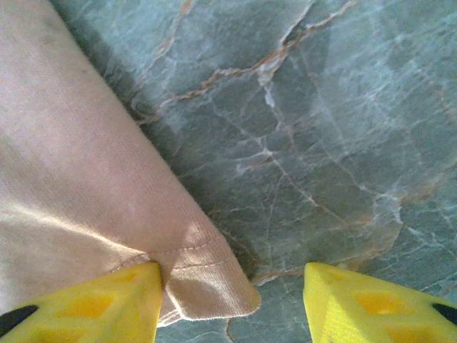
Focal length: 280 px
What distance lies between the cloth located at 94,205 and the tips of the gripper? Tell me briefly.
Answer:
The Euclidean distance from the gripper fingertips to the cloth located at 94,205 is 49mm.
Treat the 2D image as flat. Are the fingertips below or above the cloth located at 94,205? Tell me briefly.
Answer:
The fingertips appear below the cloth located at 94,205 in the 2D image.
